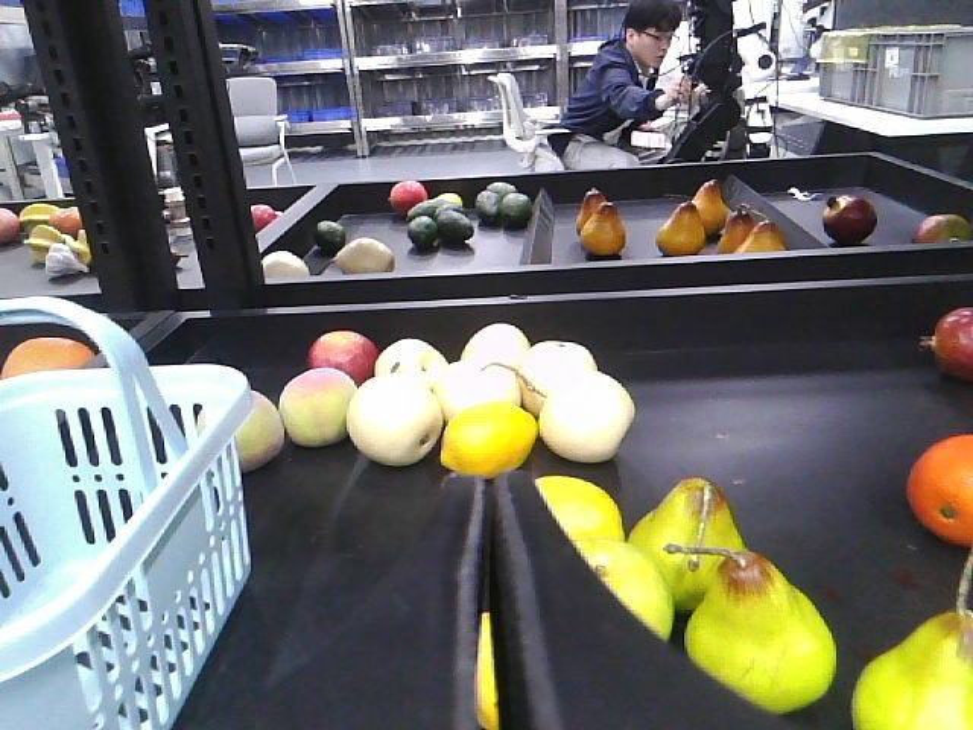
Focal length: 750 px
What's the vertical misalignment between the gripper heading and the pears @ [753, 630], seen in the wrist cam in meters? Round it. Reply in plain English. It's 0.21 m down.
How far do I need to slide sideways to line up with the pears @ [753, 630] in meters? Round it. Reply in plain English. For the pears @ [753, 630]: 0.14 m right.
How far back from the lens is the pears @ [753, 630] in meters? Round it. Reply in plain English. About 0.39 m.
